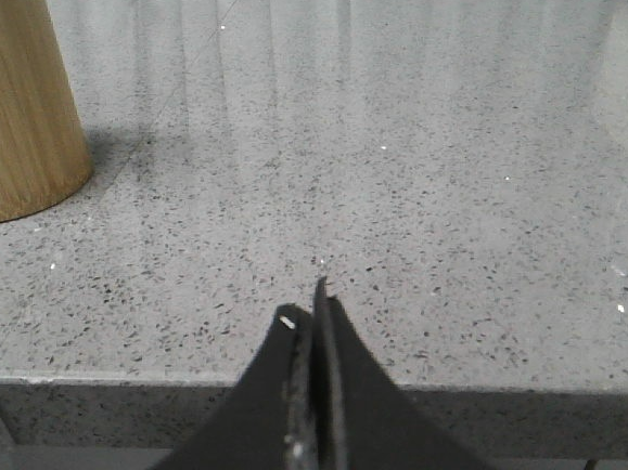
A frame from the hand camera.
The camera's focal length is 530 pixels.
Quick check: fingertips to the bamboo holder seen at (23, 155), along the approach axis, how far?
Answer: 141 mm
In the gripper's own frame, what is the left/right and up/down move toward the bamboo holder?
Answer: 132 mm left, 2 mm up
